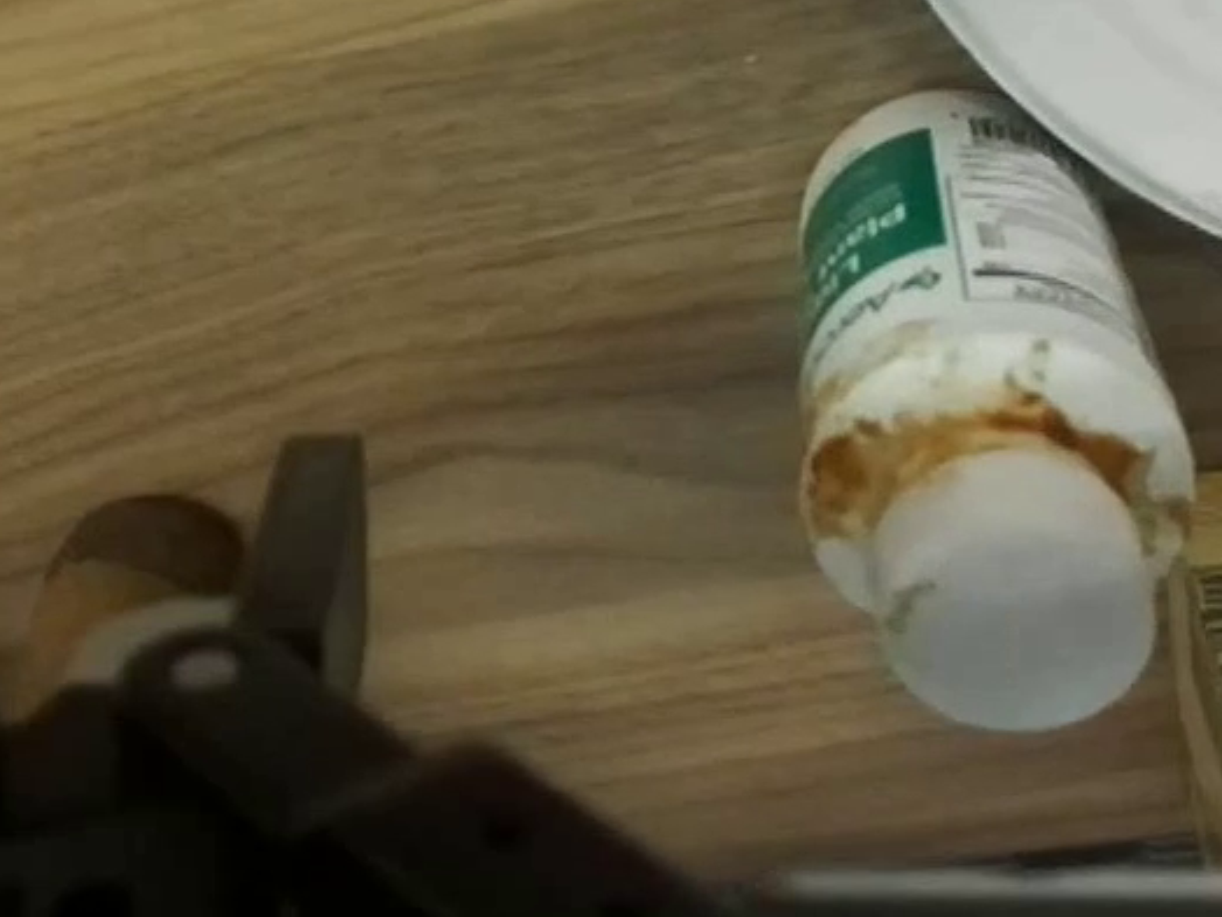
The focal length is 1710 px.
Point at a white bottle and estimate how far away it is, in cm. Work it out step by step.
Pixel: (999, 449)
Edge pixels: (804, 413), (1173, 410)
Size in pixels = √((1173 − 804)² + (413 − 410)²) = 369 px
Real size ≈ 3.8 cm
Depth = focal length × real size ÷ size in pixels = 1710 × 3.8 ÷ 369 = 17.6 cm
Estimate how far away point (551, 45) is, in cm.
24.9
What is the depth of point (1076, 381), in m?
0.18
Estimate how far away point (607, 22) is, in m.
0.25
